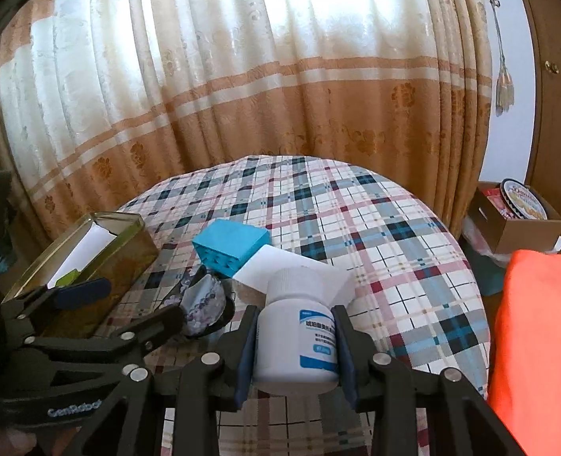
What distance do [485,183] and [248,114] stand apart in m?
0.856

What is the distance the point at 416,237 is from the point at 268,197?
0.613 ft

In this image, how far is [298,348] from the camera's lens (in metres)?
0.081

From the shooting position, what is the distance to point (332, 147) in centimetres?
60.6

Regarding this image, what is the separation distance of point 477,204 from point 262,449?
94.5cm

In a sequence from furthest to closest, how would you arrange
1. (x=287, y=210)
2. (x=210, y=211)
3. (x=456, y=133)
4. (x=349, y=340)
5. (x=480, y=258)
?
(x=480, y=258) → (x=456, y=133) → (x=210, y=211) → (x=287, y=210) → (x=349, y=340)

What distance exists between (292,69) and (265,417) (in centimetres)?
63.6

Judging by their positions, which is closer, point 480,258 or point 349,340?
point 349,340

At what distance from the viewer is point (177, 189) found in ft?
1.335

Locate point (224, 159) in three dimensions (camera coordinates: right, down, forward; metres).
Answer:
(-0.150, -0.182, 0.619)

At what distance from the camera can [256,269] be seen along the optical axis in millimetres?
169

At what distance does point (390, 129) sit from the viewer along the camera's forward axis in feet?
2.033

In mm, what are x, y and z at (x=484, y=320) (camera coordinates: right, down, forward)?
(132, 57, 108)

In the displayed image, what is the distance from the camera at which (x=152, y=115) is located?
55.4 cm

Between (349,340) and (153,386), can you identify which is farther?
(349,340)

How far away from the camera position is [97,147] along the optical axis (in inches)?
23.62

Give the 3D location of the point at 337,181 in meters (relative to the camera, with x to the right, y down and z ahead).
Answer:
(0.070, -0.059, 0.295)

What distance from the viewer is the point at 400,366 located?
2.50 inches

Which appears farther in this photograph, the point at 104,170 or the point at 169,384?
the point at 104,170

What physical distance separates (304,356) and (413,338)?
8.0 centimetres

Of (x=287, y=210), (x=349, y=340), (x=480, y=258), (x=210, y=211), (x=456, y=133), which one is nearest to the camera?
(x=349, y=340)

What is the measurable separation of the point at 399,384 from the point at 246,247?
14.9 centimetres

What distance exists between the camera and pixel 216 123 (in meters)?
0.563
